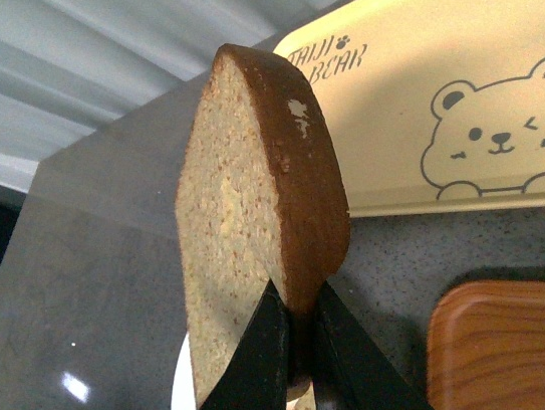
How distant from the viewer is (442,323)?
9.42 inches

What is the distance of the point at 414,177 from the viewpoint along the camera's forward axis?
0.29 m

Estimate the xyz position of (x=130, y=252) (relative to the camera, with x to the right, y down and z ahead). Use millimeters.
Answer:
(-206, 69, 579)

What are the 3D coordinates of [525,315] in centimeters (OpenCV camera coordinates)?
(13.5, 5.9, 21.5)

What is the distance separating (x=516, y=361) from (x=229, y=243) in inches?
6.97

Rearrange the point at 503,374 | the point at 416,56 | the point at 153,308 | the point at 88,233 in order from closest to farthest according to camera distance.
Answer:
the point at 503,374, the point at 416,56, the point at 153,308, the point at 88,233

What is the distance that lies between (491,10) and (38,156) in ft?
3.72

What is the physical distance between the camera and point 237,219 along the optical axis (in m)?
0.12

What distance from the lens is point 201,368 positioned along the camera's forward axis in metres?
0.17

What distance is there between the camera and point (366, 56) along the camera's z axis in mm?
368

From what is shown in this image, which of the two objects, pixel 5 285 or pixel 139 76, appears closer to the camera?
pixel 139 76

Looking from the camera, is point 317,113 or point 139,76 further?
point 139,76

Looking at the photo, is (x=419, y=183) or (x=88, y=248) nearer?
(x=419, y=183)

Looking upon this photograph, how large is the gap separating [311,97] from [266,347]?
0.07m

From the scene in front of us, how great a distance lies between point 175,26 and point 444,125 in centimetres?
39.1

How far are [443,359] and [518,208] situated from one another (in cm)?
9.9

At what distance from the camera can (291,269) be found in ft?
0.28

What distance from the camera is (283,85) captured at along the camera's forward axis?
0.341ft

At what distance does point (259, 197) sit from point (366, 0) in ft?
1.19

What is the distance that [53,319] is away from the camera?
692 millimetres

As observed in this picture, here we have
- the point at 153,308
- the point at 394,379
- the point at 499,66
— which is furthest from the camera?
the point at 153,308

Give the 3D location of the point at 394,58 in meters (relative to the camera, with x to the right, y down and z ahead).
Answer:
(0.106, -0.126, 0.343)

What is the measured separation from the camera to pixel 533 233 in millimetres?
227
